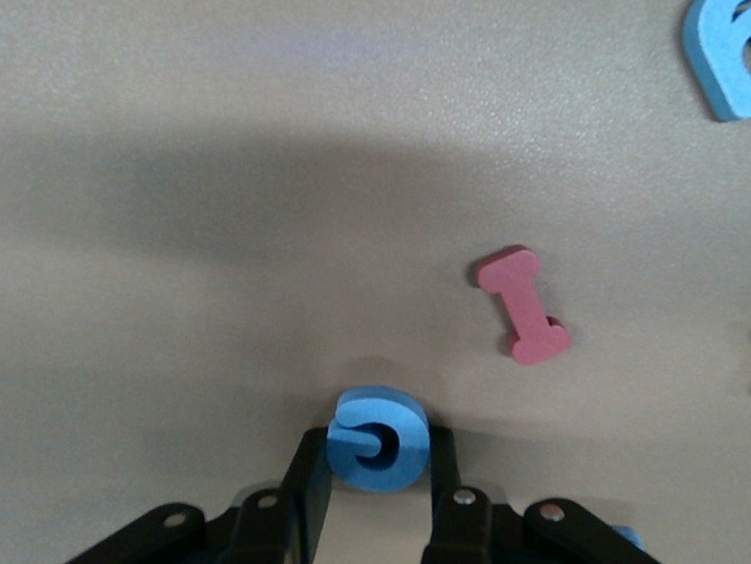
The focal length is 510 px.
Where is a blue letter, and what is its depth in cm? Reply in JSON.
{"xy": [383, 416], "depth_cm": 14.1}
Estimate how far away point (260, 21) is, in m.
0.12
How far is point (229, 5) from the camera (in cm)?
12.4
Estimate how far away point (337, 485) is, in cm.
15.6
